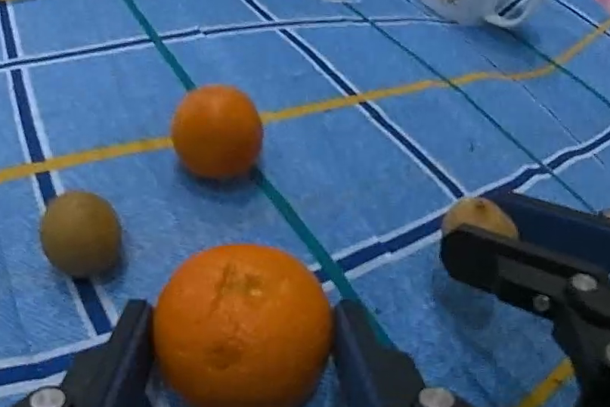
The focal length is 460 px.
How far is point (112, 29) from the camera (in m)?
0.24
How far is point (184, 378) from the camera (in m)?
0.10
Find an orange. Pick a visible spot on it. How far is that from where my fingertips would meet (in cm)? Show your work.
Where the fingertips would meet: at (241, 314), depth ≈ 13.1 cm
Orange: at (240, 313), depth ≈ 10.1 cm
Ahead = object depth - fingertip depth = 10.1 - 13.1 = -3.0 cm
Right of the fingertips ≈ 0.0 cm
Down from the fingertips ≈ -0.8 cm
Distance = √(ahead² + right² + down²) = √((-3.0)² + 0.0² + (-0.8)²) = 3.1 cm
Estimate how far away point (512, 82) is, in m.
0.28
